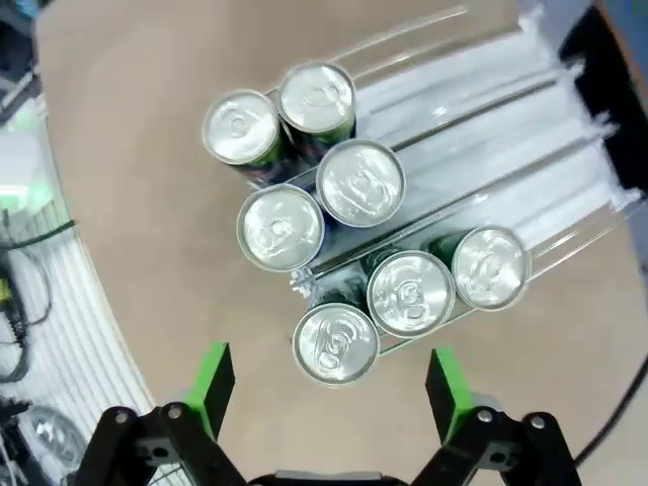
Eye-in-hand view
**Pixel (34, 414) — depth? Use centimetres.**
51.9 centimetres

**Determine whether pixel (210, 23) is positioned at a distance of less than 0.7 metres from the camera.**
yes

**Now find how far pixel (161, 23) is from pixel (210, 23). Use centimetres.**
7.0 centimetres

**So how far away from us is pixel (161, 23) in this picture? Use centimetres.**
35.5 centimetres

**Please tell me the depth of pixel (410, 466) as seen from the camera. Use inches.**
13.9 inches

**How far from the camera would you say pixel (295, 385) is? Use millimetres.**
359 millimetres

